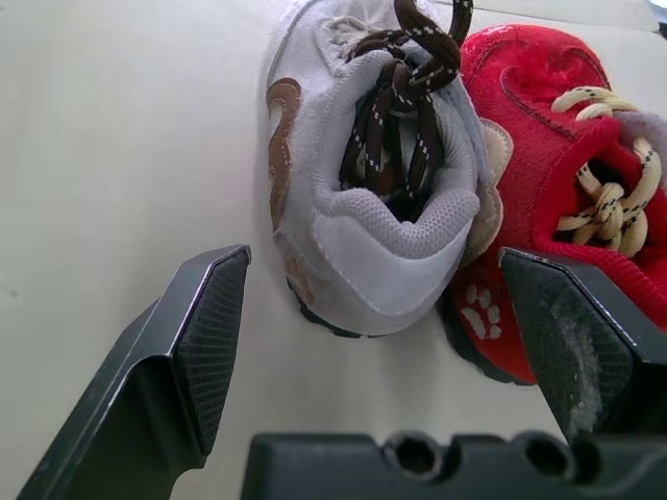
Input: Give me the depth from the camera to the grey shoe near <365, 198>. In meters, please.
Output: Maybe 0.099 m.
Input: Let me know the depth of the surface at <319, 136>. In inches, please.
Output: It's 4.0 in away.
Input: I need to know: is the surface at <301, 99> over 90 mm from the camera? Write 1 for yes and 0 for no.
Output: 1
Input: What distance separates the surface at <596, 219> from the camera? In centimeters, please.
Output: Depth: 11.5 cm.
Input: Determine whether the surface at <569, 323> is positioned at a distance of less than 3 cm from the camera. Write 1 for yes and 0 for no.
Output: 0
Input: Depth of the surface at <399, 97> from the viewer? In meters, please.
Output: Depth: 0.101 m.
